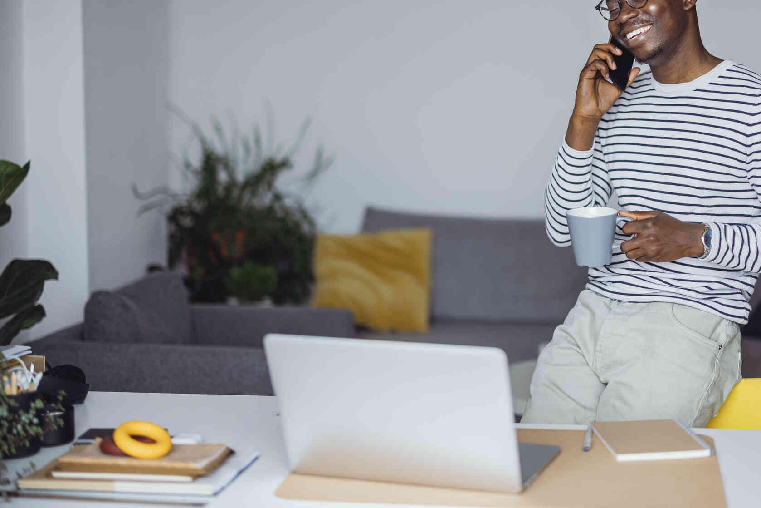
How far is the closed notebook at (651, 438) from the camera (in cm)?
111.6
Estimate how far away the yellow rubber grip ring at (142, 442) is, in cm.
105.3
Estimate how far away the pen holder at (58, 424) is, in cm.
113.2
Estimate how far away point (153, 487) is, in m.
0.997
